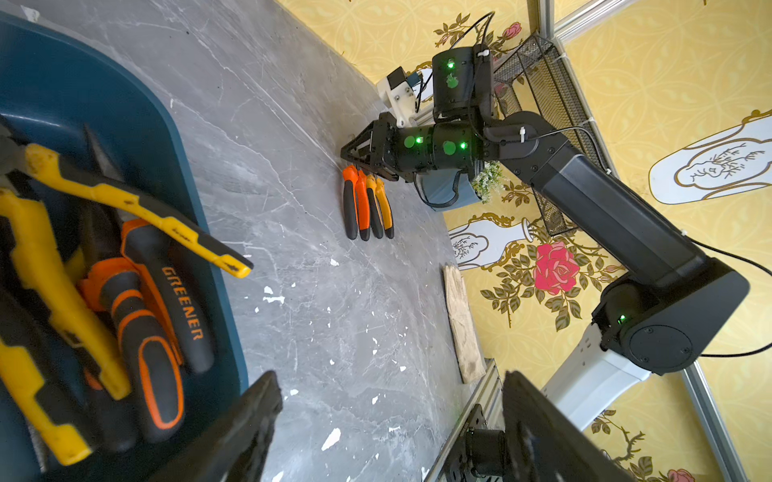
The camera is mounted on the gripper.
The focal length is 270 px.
1. From the camera's view, which way should the gripper move to get away from the orange-handled pliers at (356,204): left or right?
right
2. To shove the dark teal storage box at (103,103) toward the middle of the image, which side of it do you press on, left or right?
left
